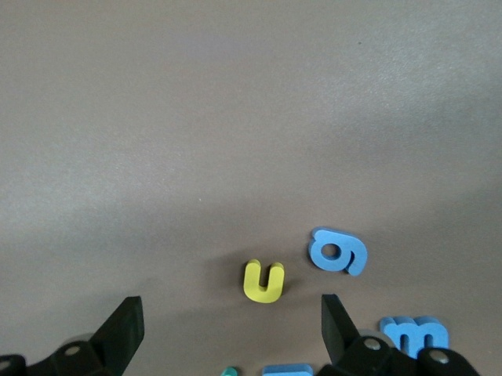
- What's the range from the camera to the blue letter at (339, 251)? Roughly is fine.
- About 7 in
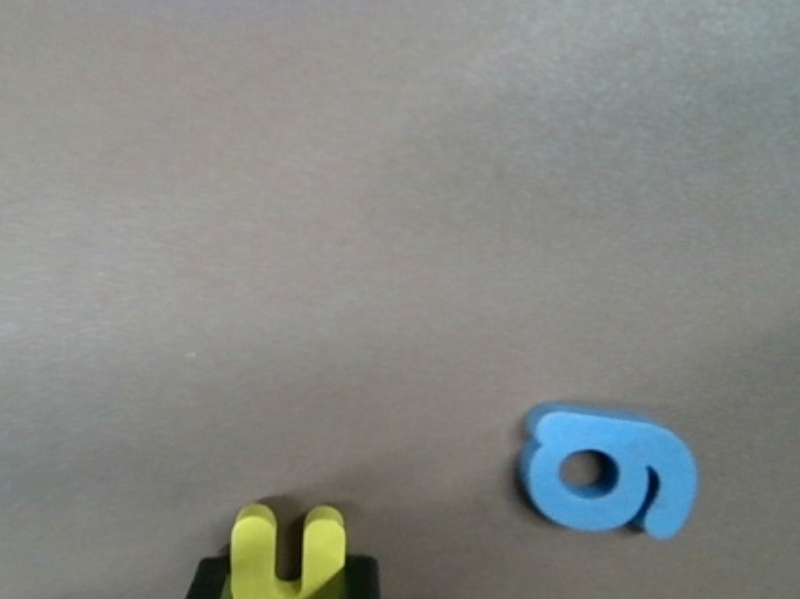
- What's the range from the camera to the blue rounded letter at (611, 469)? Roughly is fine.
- About 6 in
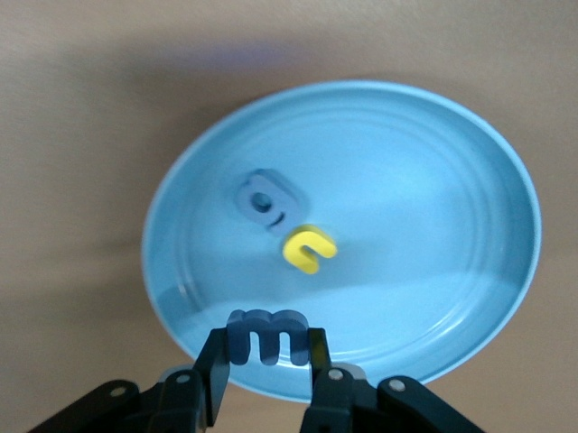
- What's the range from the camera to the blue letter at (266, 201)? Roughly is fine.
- About 7 in
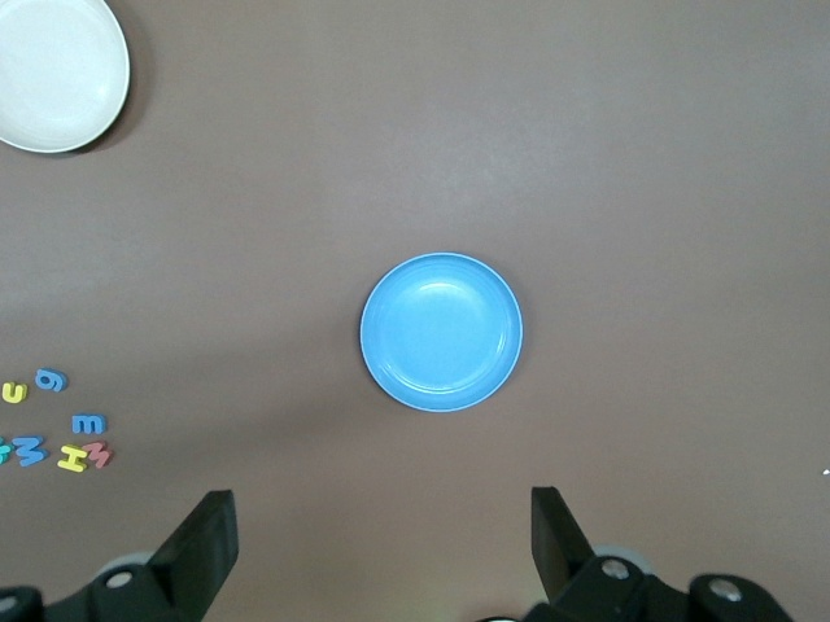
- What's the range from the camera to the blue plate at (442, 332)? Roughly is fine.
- About 25 in
